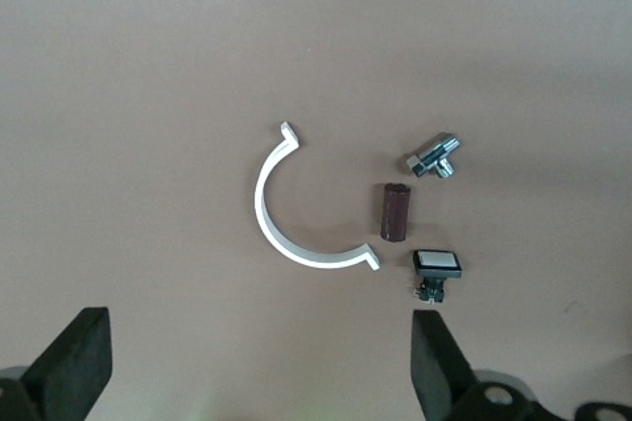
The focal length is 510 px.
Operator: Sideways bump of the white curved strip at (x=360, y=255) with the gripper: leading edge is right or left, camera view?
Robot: right
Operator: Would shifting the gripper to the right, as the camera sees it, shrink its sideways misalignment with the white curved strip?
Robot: yes
